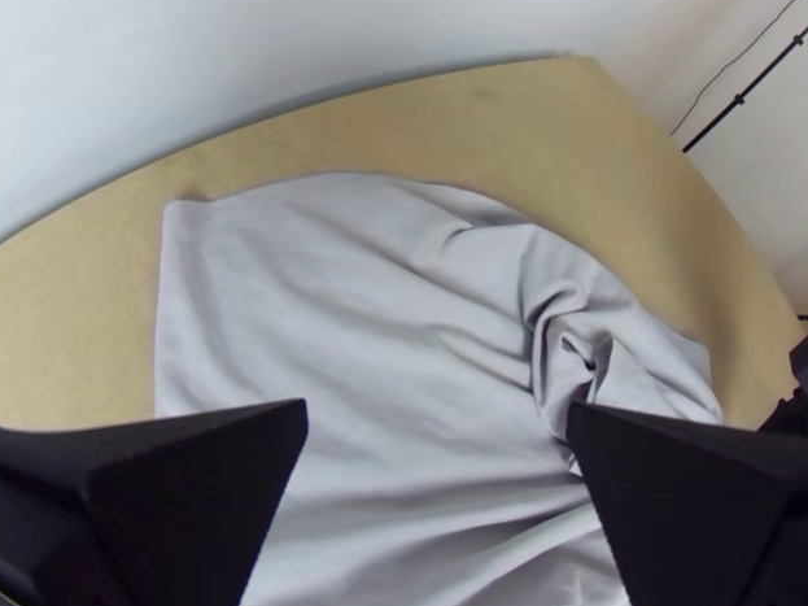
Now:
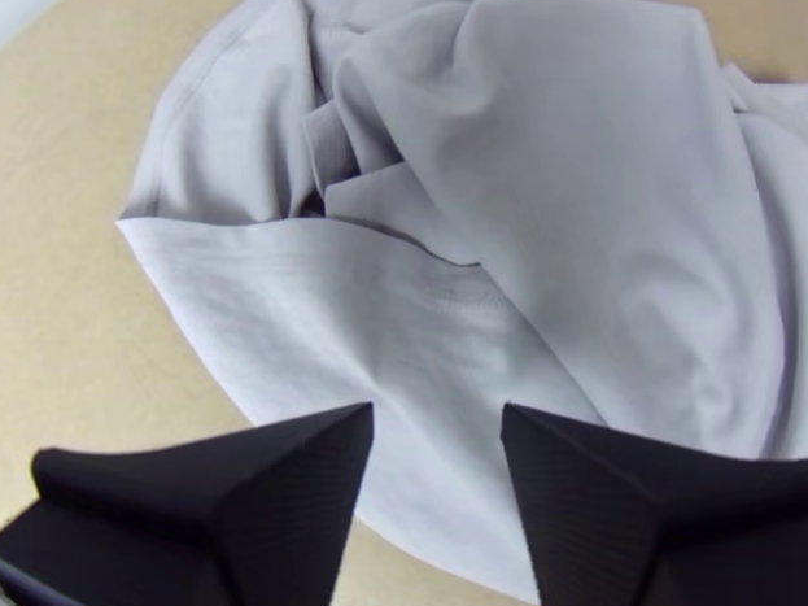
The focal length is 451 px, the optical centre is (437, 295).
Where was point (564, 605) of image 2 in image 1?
on the gripper
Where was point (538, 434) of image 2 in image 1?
on the gripper
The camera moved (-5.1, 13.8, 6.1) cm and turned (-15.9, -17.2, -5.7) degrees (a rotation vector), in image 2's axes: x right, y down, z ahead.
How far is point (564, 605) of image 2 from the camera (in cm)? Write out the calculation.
Same point in image 1: it moves with the camera, so can't triangulate
Depth by eye ≈ 6.7 cm
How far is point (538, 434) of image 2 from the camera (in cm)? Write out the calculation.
Same point in image 1: it moves with the camera, so can't triangulate
Depth by eye ≈ 8.5 cm
